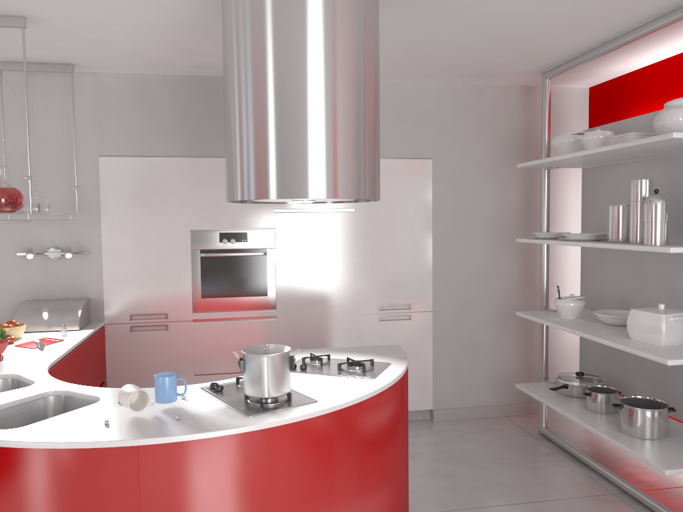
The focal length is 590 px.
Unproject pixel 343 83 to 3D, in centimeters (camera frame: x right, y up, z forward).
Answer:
(1, 64, 220)

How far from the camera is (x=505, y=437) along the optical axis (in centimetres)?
425

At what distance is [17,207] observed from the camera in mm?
3102

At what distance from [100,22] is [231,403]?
210 centimetres

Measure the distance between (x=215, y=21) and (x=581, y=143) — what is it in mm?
2327

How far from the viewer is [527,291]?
470 cm

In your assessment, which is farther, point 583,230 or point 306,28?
point 583,230

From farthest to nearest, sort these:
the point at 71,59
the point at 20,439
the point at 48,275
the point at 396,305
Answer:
1. the point at 396,305
2. the point at 48,275
3. the point at 71,59
4. the point at 20,439

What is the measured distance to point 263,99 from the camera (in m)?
2.18

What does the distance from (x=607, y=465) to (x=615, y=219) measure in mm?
1628

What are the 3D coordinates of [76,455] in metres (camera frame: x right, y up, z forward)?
(-0.84, -0.63, 1.87)

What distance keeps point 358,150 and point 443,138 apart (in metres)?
2.40

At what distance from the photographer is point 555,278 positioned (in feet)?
15.5

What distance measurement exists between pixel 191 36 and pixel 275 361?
204 centimetres

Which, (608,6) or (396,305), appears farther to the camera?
(396,305)

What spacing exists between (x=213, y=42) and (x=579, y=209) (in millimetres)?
3082

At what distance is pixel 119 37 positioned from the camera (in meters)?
3.29

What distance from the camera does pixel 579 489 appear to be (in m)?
3.43

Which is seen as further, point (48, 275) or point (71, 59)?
point (48, 275)

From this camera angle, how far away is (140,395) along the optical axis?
85.6 inches

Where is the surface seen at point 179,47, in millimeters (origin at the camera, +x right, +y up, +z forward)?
(-959, 1231, 3493)

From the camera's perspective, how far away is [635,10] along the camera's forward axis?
9.68ft

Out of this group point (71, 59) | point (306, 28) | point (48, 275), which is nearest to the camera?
point (306, 28)
